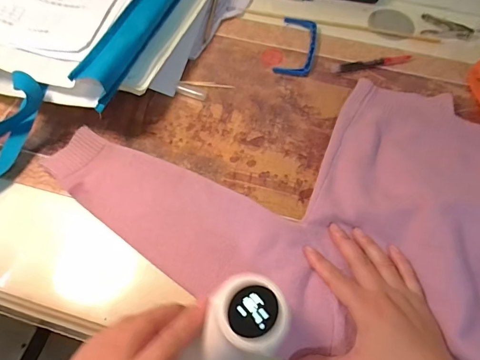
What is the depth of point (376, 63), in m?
0.49
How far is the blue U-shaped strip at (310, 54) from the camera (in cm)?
51.8
